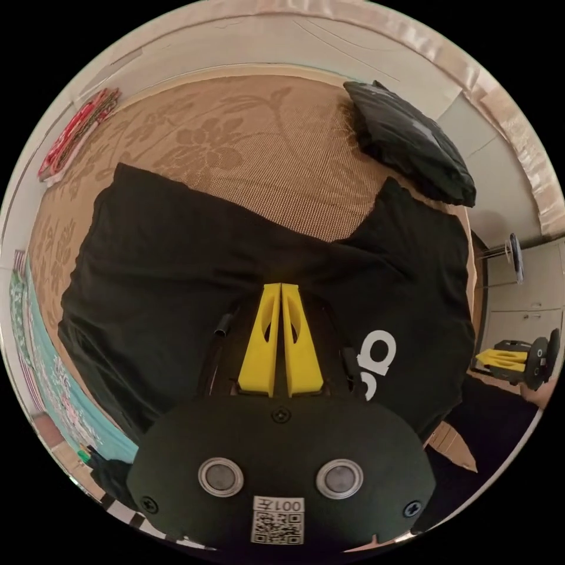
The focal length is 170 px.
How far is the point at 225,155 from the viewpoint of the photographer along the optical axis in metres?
0.235

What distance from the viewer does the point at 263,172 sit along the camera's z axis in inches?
9.25

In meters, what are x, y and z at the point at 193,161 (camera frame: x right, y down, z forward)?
(-0.176, -0.240, 0.231)

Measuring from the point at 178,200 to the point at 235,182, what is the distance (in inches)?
3.85

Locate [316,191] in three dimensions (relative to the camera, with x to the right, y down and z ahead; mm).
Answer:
(50, -155, 238)

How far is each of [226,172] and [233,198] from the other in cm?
6.1

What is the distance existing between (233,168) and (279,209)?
121 millimetres

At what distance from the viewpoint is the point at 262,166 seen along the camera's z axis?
0.237 meters

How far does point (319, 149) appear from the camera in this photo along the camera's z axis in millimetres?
246

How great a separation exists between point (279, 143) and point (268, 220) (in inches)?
7.08

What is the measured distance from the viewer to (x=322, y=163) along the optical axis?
244 millimetres

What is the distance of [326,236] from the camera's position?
0.763 feet

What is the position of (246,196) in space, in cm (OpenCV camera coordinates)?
(-6.1, -14.3, 23.2)

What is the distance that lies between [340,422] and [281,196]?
0.269 m

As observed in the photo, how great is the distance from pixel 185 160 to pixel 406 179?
1.505ft

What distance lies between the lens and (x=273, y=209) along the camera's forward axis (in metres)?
0.232

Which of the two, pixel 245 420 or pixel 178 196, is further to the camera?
pixel 178 196

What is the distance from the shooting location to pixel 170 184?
8.53 inches

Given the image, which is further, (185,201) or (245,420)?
(185,201)

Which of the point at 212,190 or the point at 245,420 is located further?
the point at 212,190

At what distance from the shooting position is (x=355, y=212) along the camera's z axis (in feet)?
0.782
